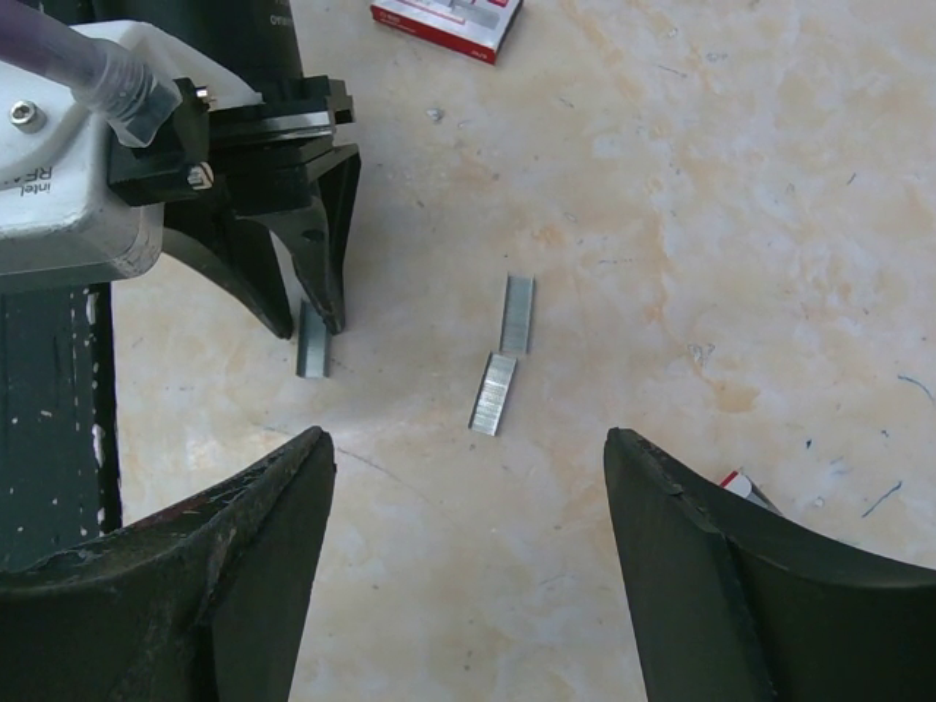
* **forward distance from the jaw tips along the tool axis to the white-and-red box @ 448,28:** 24.2 cm
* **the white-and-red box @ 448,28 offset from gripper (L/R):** 1.5 cm left
